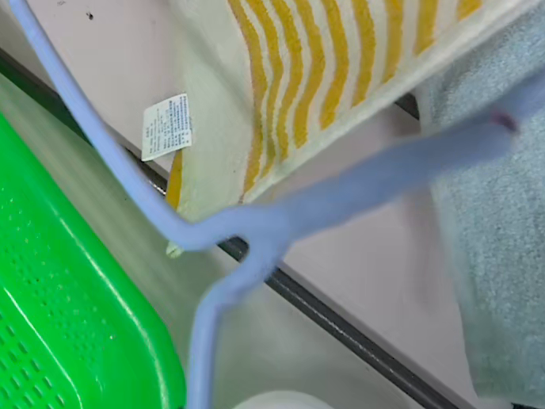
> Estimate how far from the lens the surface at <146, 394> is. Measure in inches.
9.8 inches
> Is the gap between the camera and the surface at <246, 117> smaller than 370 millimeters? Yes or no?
yes
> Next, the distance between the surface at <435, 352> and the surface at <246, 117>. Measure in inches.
9.1 inches
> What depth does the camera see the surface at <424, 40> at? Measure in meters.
0.144 meters
